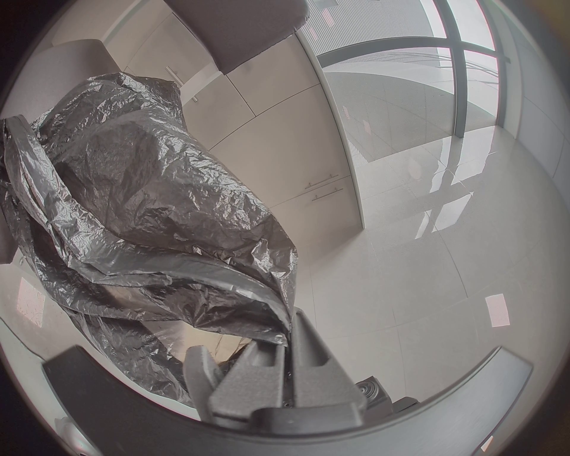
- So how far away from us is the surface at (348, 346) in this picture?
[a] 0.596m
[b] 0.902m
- a
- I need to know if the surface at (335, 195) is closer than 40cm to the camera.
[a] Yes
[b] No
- b
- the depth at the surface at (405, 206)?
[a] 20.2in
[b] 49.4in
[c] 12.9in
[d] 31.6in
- d
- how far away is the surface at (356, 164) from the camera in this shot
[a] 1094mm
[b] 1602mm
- a
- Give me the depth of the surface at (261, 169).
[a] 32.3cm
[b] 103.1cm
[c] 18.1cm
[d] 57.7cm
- d
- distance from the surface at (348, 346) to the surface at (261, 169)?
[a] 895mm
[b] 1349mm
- a
